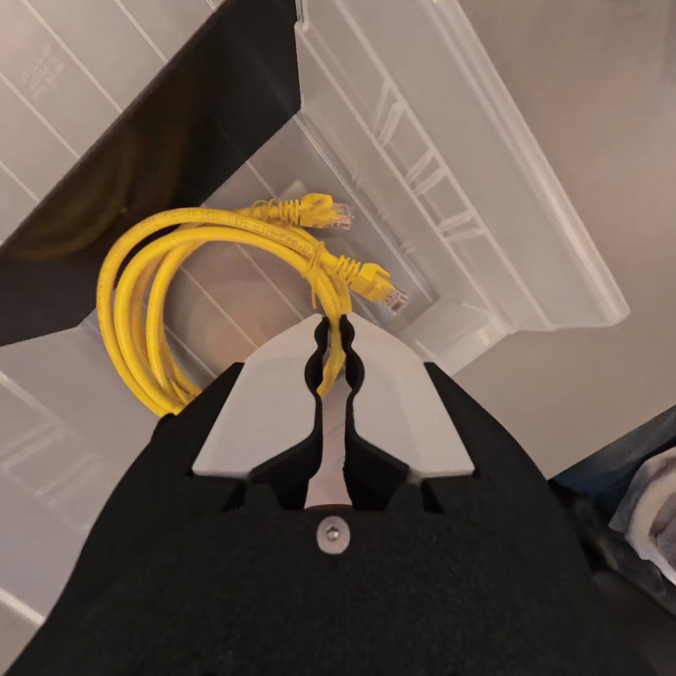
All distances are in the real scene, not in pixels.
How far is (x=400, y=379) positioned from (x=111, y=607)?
7.5 cm

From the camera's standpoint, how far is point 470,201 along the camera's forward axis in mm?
91

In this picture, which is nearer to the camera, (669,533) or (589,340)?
(589,340)

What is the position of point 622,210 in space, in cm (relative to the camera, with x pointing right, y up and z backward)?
(16.5, 7.4, -16.5)

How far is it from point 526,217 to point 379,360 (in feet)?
0.189

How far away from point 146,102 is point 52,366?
14.1 cm

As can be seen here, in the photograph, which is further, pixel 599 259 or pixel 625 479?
pixel 625 479

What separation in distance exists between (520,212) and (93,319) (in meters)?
0.222

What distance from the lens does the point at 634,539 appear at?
13.09 inches

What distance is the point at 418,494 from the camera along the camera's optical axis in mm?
58

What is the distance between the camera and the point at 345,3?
7.7cm

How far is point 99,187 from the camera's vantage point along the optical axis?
9.9 centimetres

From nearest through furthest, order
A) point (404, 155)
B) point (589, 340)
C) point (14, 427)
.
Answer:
point (404, 155) → point (14, 427) → point (589, 340)

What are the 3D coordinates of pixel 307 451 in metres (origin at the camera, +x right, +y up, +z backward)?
(-0.008, -0.028, -0.069)

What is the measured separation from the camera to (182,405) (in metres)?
0.161

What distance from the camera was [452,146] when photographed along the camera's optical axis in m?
0.082

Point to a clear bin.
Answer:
(457, 182)

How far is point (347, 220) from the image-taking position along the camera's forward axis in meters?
0.154
